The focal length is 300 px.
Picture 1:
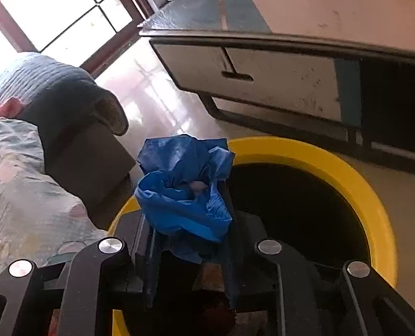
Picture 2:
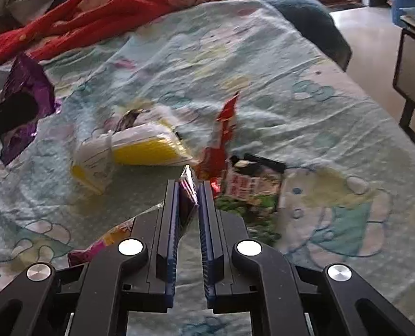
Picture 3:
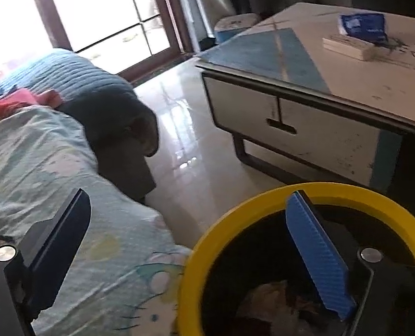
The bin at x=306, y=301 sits 39.0 cm from the camera.
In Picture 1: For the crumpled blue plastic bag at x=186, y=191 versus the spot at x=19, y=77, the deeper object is the spot at x=19, y=77.
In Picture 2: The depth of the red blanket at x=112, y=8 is 47.1 cm.
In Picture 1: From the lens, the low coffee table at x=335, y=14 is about 50.7 cm away.
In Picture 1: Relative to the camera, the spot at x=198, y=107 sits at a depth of 122.3 cm.
